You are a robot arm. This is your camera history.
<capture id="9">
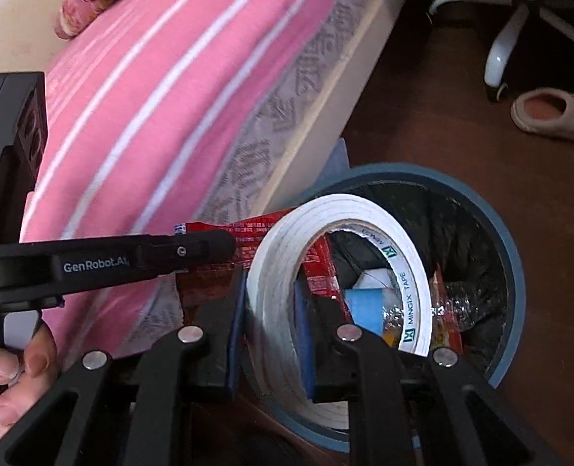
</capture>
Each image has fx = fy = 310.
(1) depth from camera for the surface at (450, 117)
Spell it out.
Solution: sixty centimetres
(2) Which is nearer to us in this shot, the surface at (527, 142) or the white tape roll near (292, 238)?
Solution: the white tape roll near (292, 238)
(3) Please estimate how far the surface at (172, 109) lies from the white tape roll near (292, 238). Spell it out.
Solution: twenty-five centimetres
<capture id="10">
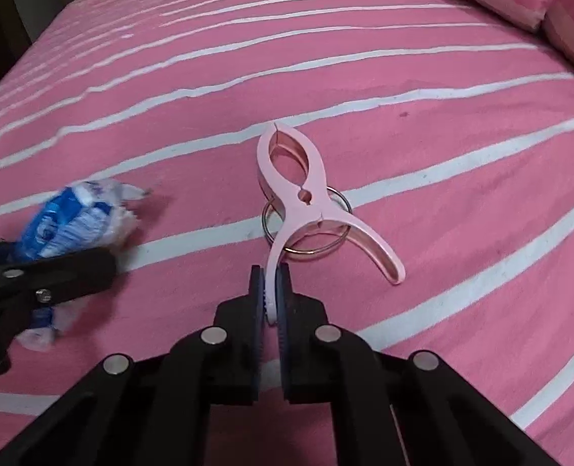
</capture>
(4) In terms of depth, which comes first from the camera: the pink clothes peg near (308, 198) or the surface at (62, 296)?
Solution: the surface at (62, 296)
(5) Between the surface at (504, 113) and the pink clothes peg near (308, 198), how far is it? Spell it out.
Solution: eighteen centimetres
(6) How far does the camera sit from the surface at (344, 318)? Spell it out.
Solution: twelve centimetres
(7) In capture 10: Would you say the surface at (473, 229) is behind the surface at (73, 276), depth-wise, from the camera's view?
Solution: yes
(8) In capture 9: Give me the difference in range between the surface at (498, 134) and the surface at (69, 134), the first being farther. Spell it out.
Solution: twenty-six centimetres
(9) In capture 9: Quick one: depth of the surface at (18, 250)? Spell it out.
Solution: eight centimetres
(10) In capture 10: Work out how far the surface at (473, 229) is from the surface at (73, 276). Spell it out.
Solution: eighteen centimetres
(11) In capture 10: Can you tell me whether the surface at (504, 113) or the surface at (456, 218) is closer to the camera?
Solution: the surface at (456, 218)
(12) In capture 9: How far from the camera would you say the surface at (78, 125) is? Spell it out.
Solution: twenty-seven centimetres
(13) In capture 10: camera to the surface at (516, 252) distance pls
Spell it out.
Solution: thirteen centimetres
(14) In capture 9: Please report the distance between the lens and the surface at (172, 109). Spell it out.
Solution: twenty-nine centimetres
